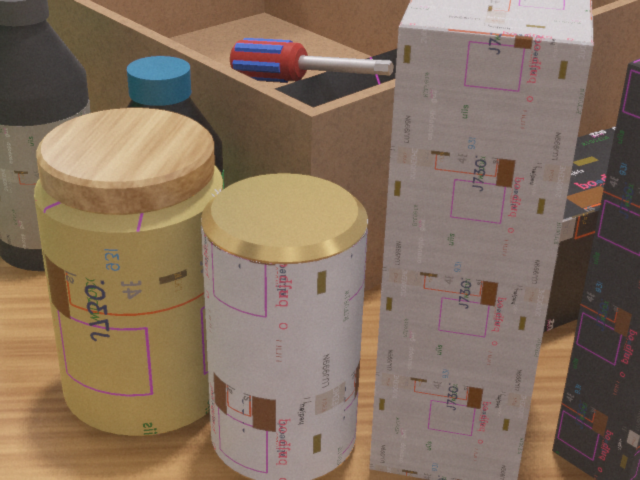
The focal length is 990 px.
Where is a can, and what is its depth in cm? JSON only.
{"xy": [284, 324], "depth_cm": 38.1}
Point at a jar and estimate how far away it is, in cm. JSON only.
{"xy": [128, 265], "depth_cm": 39.9}
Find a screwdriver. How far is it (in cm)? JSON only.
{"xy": [293, 61], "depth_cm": 66.4}
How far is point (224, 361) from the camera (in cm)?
40.3
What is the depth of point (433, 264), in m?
0.378
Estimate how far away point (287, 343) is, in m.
0.386
